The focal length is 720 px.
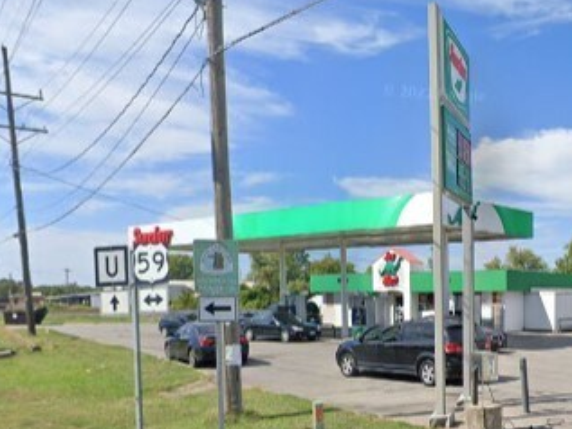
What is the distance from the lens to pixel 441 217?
11.0 m

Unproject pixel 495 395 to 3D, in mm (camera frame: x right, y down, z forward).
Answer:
(4293, 3725, 14549)

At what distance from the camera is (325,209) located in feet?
96.6

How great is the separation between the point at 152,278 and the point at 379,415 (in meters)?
5.17

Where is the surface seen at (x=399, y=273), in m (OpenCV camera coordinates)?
(6.17, 3.21, 38.84)

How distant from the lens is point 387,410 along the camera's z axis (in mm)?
12633

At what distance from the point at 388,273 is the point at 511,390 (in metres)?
23.6

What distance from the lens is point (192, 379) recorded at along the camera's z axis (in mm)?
17671

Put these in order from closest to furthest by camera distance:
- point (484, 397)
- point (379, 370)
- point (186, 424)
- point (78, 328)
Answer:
point (186, 424), point (484, 397), point (379, 370), point (78, 328)

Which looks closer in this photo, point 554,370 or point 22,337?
point 554,370

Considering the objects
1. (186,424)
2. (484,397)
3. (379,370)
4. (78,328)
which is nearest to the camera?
(186,424)

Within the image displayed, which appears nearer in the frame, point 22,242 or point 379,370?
point 379,370

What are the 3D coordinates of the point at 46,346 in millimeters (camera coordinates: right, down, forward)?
(-9665, 5346, 28422)

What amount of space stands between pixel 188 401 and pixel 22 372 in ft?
26.9

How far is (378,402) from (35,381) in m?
9.06

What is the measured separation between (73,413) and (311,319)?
2805 cm

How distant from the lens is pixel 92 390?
1570 centimetres

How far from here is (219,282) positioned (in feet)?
29.9

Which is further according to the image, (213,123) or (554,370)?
(554,370)

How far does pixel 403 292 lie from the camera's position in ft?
143

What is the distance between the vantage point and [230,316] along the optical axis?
912 cm

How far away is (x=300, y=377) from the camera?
1830 centimetres

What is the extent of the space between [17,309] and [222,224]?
48.8 m
